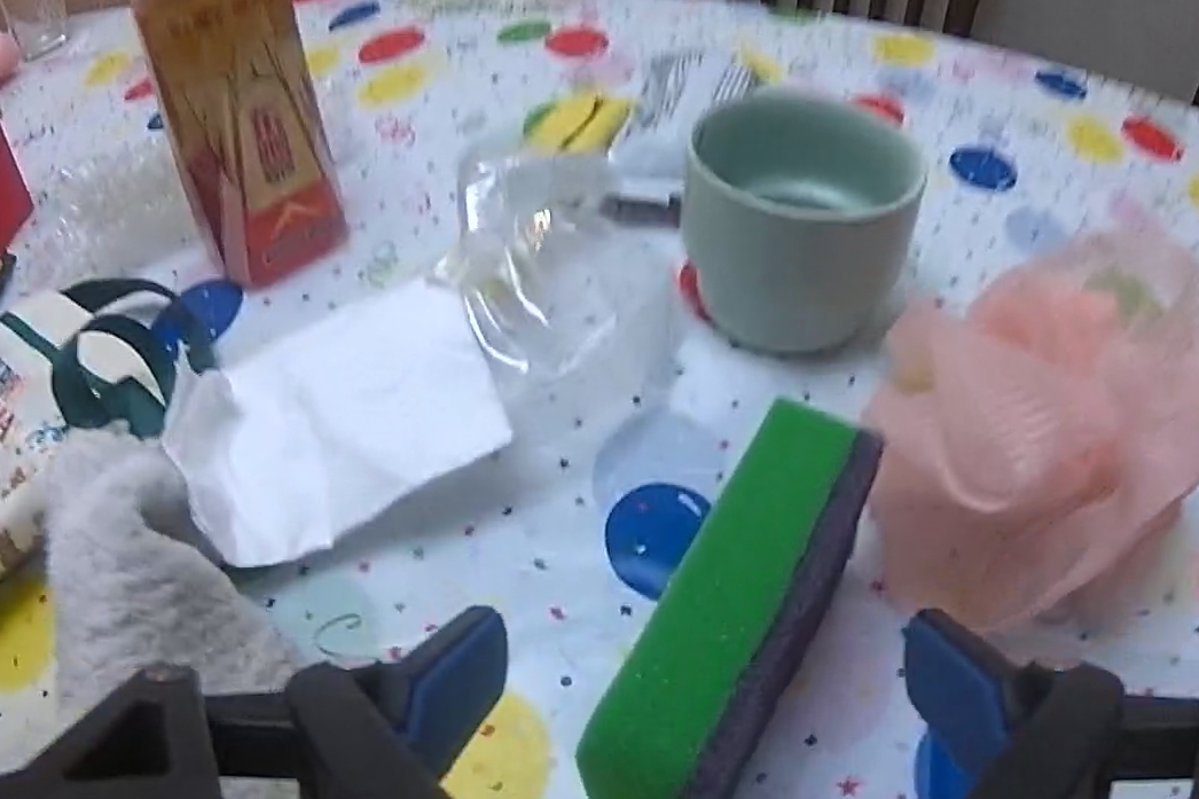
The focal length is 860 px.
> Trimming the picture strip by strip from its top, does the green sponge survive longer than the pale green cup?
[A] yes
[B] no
[A] yes
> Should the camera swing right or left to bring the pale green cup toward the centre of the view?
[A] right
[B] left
[A] right
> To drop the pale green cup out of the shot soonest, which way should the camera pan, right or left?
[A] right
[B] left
[B] left
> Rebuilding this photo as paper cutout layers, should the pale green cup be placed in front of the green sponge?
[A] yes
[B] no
[B] no
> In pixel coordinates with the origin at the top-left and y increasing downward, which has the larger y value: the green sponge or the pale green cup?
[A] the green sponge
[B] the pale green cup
[A] the green sponge
